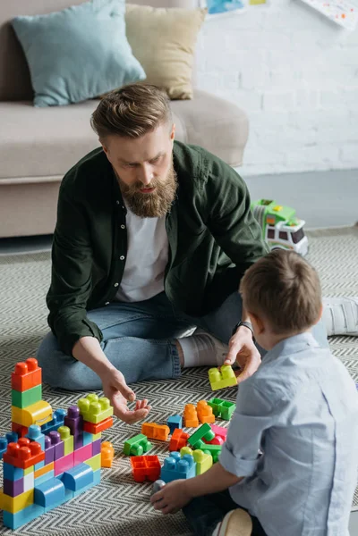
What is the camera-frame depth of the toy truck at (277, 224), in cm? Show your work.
Edge pixels: (252, 203), (307, 253)
Actual span across the line of sight ≈ 25.1 cm
Span in the image = √((307 − 252)² + (253 − 203)²) = 74 px
Focal length ≈ 790 px
Depth = focal length × actual span / span in the image = 790 × 25.1 / 74 = 268.0 cm
